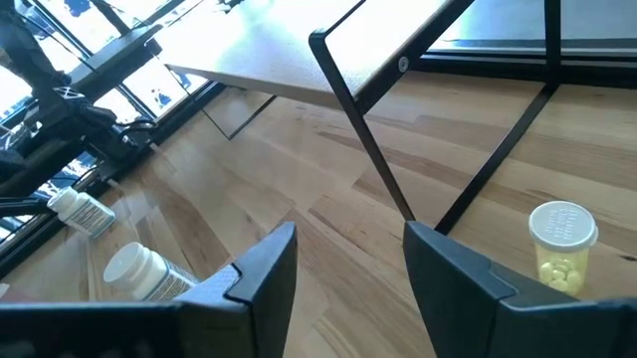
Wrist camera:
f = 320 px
After swapping the positions of the white bottle @ x=85, y=214 and the yellow bottle @ x=562, y=228 in an editor, which side of the yellow bottle @ x=562, y=228 is the white bottle @ x=85, y=214 on, left or right? Format: JSON -> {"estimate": "right"}
Suppose the yellow bottle @ x=562, y=228 gets carried past the white bottle @ x=85, y=214 to its far side. Would it go left or right across the image? Format: JSON -> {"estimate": "left"}
If someone said the white bottle @ x=85, y=214 is nearer the camera than the yellow bottle @ x=562, y=228, would they be wrong or right? Format: JSON -> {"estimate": "wrong"}
